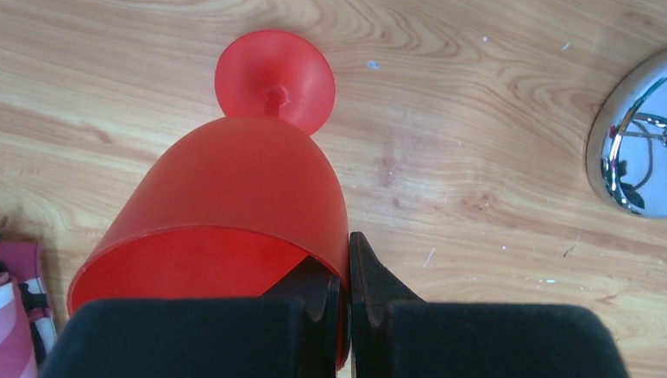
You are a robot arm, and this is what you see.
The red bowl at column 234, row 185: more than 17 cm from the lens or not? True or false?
false
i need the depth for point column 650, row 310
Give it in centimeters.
38.1 cm
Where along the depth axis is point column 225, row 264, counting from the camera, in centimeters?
14.3 cm
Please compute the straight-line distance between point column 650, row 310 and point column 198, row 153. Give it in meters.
0.485 m
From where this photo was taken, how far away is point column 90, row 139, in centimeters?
26.9 cm
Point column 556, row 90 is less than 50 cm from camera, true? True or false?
true
